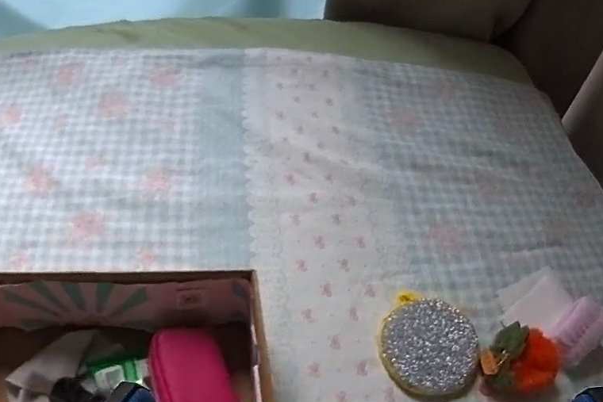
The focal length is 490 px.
Robot gripper fingers open to 30 centimeters: is the silver glittery disc at (428,342) narrow enough to fit between them?
=> yes
Camera stays still; the silver glittery disc at (428,342) moves. Right or left to be horizontally centred?
=> left
